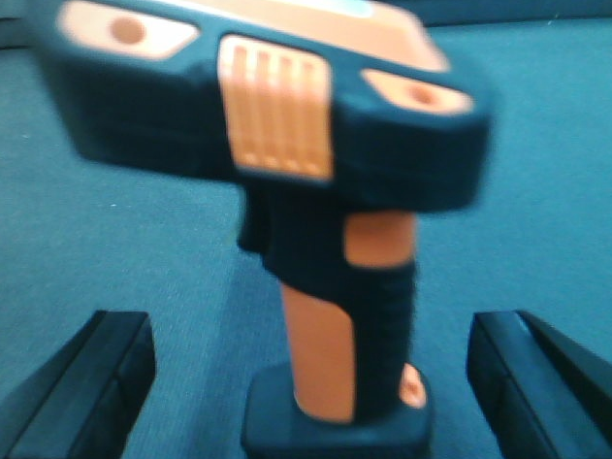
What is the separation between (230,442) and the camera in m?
0.193

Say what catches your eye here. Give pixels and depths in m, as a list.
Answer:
- scanner gun [317, 316]: 0.105 m

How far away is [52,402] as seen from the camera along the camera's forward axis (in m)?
0.076

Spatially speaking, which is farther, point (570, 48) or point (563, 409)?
point (570, 48)

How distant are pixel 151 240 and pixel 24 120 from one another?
0.777 ft

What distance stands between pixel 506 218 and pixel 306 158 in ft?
0.849

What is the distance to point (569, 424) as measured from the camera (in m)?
0.074

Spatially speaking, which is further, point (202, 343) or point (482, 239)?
point (482, 239)

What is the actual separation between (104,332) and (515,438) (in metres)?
0.077

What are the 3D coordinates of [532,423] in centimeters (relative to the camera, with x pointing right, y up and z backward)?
(3.6, -3.1, -7.7)

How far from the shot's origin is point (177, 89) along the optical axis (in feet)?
0.205

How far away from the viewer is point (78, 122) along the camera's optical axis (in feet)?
0.231

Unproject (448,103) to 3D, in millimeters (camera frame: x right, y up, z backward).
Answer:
(21, 19, -70)

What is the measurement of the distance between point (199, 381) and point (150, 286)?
0.243 ft

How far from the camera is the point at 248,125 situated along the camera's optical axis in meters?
0.068

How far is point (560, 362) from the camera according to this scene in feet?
0.270

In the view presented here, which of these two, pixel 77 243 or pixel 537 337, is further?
pixel 77 243

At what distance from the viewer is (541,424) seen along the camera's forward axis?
0.076 meters
